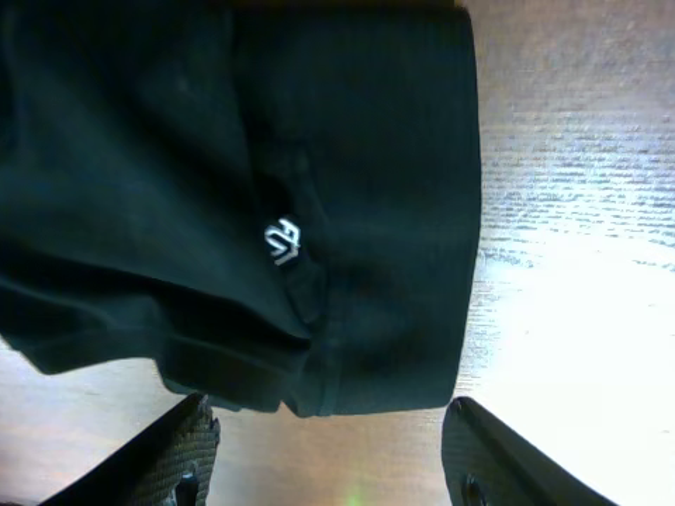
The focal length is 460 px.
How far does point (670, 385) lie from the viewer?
0.22 m

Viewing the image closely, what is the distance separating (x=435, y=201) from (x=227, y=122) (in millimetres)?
80

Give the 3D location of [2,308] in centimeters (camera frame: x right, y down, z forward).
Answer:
(-13.8, 2.3, 18.4)

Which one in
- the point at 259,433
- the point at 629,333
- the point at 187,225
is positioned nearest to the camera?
the point at 187,225

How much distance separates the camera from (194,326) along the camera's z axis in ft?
0.52

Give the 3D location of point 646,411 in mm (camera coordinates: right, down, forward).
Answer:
(157, 81, 234)

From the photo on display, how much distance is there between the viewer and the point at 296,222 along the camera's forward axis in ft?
0.54

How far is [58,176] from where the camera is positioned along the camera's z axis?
0.14m

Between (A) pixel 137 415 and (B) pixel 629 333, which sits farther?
(A) pixel 137 415

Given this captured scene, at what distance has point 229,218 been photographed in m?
0.14

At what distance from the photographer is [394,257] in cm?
18.6

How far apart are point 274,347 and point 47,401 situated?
0.26 metres

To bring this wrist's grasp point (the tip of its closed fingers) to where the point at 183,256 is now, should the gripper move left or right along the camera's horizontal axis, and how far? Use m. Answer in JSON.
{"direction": "left", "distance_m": 0.048}

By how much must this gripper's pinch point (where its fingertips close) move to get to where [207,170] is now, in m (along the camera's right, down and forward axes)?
(-0.037, -0.059, 0.040)

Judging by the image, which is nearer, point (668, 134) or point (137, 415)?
point (668, 134)

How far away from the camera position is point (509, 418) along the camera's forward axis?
0.834ft

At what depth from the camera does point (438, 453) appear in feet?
0.94

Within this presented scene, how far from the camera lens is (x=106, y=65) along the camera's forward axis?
0.397ft

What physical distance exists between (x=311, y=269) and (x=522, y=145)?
9.1 cm

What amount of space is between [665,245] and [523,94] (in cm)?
8.5

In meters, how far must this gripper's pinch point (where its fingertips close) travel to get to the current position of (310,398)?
0.12

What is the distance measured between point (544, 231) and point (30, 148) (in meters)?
0.18

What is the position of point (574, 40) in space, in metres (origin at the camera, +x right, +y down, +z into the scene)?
(0.074, -0.067, 0.143)

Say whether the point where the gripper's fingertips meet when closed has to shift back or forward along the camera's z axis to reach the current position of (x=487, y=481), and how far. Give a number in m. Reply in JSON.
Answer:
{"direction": "back", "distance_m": 0.021}

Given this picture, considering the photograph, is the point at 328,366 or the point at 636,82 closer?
the point at 636,82

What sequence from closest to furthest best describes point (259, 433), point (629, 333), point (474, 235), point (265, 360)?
point (265, 360) < point (474, 235) < point (629, 333) < point (259, 433)

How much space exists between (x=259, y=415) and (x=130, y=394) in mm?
89
